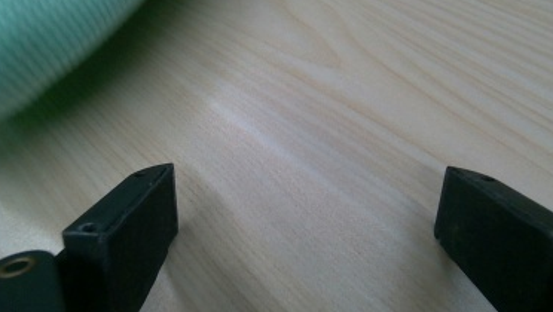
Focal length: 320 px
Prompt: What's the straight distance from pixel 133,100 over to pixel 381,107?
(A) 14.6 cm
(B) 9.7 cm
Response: B

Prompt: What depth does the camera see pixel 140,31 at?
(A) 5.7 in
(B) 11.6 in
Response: A

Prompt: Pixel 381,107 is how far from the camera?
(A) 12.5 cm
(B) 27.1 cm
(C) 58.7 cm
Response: A

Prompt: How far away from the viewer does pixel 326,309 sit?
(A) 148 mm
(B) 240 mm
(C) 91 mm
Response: C

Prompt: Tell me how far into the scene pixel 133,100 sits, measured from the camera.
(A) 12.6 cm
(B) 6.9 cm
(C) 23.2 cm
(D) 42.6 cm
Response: A

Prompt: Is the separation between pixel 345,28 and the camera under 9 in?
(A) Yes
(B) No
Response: A

